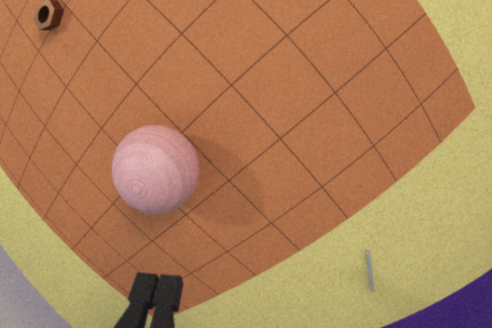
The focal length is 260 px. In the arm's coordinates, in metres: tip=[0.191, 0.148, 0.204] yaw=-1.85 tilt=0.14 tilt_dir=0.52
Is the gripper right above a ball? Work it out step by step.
Ball: at (155, 169)
Going straight down, the gripper lands at: (209, 175)
Offset right in the picture ~ -0.020 m
Offset up in the picture ~ 0.029 m
Picture right, in the arm's axes = (cos(yaw), sin(yaw)) = (cos(-1.85), sin(-1.85)) = (-0.276, -0.961)
Picture up, in the arm's axes = (-sin(yaw), cos(yaw)) = (0.961, -0.276)
Move = offset right * picture right + offset up * picture up = -0.020 * (-0.276, -0.961) + 0.029 * (0.961, -0.276) = (0.033, 0.011) m
Target = tip + move = (0.191, 0.148) + (0.033, 0.011) = (0.224, 0.159) m
Length of the move = sqrt(0.033**2 + 0.011**2) = 0.035 m
Lined up (within 0.02 m)? 0.035 >= 0.02, so no
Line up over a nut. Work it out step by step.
Nut: at (42, 14)
Going straight down, the gripper lands at: (209, 175)
Offset right in the picture ~ -0.153 m
Offset up in the picture ~ 0.152 m
Picture right, in the arm's axes = (cos(yaw), sin(yaw)) = (cos(-1.85), sin(-1.85)) = (-0.276, -0.961)
Picture up, in the arm's axes = (-sin(yaw), cos(yaw)) = (0.961, -0.276)
Move = offset right * picture right + offset up * picture up = -0.153 * (-0.276, -0.961) + 0.152 * (0.961, -0.276) = (0.188, 0.105) m
Target = tip + move = (0.191, 0.148) + (0.188, 0.105) = (0.379, 0.253) m
Length of the move = sqrt(0.188**2 + 0.105**2) = 0.215 m
Lined up before moving (within 0.02 m)? 0.215 >= 0.02, so no
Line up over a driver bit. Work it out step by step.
Driver bit: at (369, 270)
Going straight down, the gripper lands at: (209, 175)
Offset right in the picture ~ 0.157 m
Offset up in the picture ~ -0.104 m
Picture right, in the arm's axes = (cos(yaw), sin(yaw)) = (cos(-1.85), sin(-1.85)) = (-0.276, -0.961)
Picture up, in the arm's axes = (-sin(yaw), cos(yaw)) = (0.961, -0.276)
Move = offset right * picture right + offset up * picture up = 0.157 * (-0.276, -0.961) + (-0.104) * (0.961, -0.276) = (-0.143, -0.122) m
Target = tip + move = (0.191, 0.148) + (-0.143, -0.122) = (0.048, 0.026) m
Length of the move = sqrt((-0.143)**2 + (-0.122)**2) = 0.188 m
Lined up before moving (within 0.02 m)? 0.188 >= 0.02, so no
